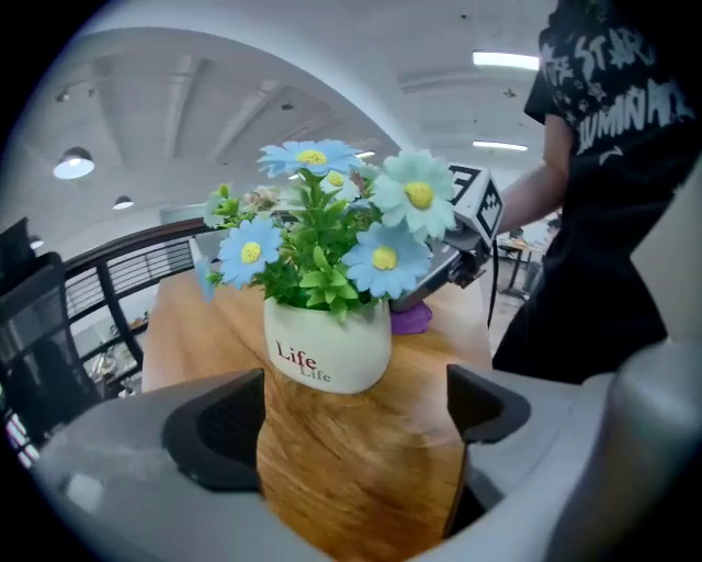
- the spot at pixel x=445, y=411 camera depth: 104 millimeters
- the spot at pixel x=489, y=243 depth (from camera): 157 millimeters
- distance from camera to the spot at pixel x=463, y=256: 167 millimeters
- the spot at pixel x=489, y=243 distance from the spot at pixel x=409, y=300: 117 millimeters
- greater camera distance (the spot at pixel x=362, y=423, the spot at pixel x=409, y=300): The spot at pixel x=409, y=300
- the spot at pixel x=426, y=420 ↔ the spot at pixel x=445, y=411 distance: 19 millimeters
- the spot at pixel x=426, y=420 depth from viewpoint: 99 millimeters
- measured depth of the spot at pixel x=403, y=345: 183 millimeters
